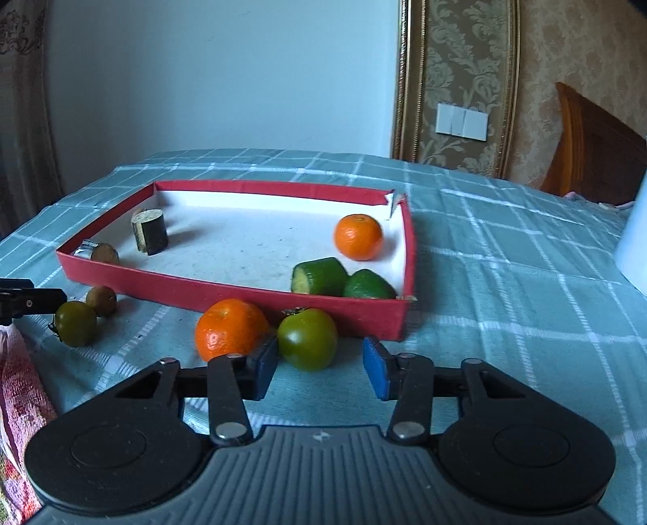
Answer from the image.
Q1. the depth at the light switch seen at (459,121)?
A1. About 74.5cm from the camera.

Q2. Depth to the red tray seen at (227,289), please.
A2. Looks like 18.2cm.

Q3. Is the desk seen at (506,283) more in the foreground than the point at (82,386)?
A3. no

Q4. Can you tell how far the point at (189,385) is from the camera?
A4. It's about 8.1cm away.

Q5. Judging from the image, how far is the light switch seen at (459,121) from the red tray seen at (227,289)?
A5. roughly 85.5cm

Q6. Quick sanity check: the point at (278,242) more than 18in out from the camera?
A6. no

